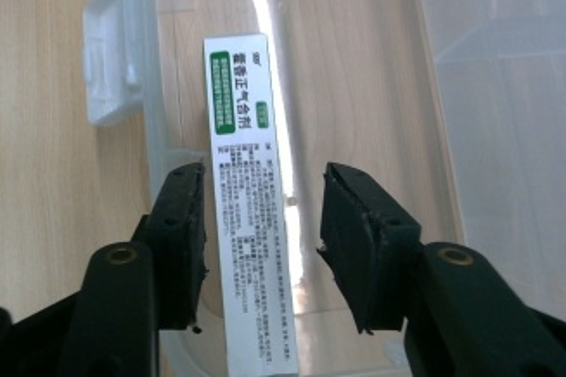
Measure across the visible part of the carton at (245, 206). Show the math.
Actual size ≈ 2.6 cm
Opposite edges: (217, 209), (282, 204)
Size in the image = √((282 − 217)² + (209 − 204)²) = 65 px
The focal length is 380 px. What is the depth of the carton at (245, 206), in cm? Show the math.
Depth = focal length × actual size / size in the image = 380 × 2.6 / 65 = 15.2 cm
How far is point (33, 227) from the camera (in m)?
0.24
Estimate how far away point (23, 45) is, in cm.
25.4
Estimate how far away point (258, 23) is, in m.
0.26
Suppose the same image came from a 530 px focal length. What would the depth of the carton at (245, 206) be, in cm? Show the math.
Depth = focal length × actual size / size in the image = 530 × 2.6 / 65 = 21.2 cm
